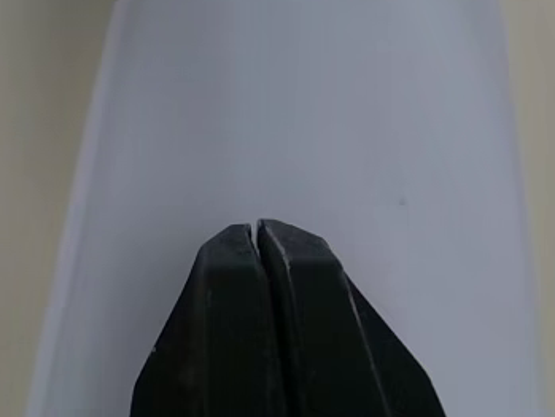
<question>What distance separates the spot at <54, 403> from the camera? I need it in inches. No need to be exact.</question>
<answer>Depth: 4 inches.</answer>
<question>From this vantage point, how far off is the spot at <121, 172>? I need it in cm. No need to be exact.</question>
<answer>I'd say 11 centimeters.</answer>
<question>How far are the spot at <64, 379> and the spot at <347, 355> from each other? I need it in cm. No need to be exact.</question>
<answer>About 5 centimeters apart.</answer>
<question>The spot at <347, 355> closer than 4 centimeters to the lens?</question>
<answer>no</answer>
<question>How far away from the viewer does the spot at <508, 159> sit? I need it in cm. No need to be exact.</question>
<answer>Its depth is about 15 centimeters.</answer>
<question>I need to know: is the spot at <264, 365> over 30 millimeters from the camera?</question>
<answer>yes</answer>
